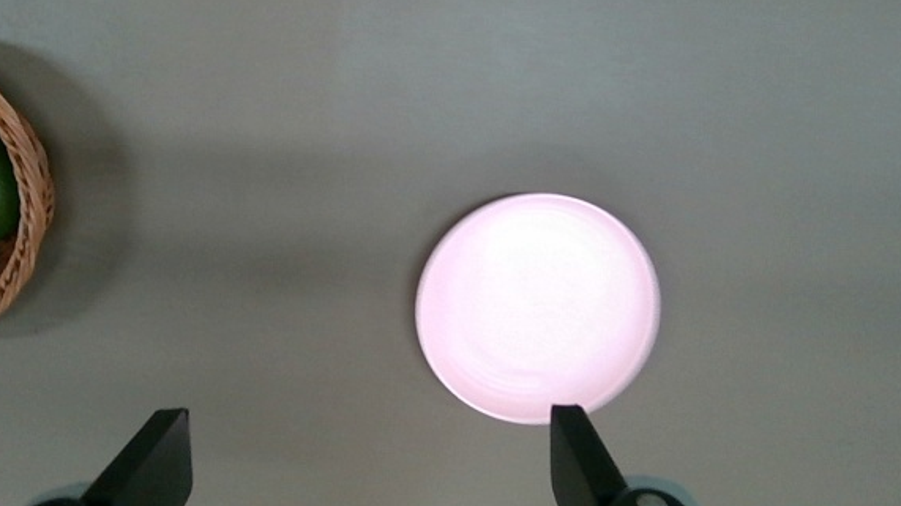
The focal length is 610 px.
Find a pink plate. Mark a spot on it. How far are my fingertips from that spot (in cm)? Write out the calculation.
Where the fingertips would meet: pixel (370, 416), depth ≈ 16.4 cm
Pink plate: pixel (538, 306), depth ≈ 51.4 cm
Forward = object depth − fingertip depth = 51.4 − 16.4 = 35.0 cm
Right of the fingertips ≈ 11.8 cm
Down from the fingertips ≈ 3.4 cm
Total distance = √(forward² + right² + down²) = √(35.0² + 11.8² + 3.4²) = 37.1 cm
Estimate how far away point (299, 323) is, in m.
0.519
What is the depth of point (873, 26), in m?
0.484
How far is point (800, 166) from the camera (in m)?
0.502
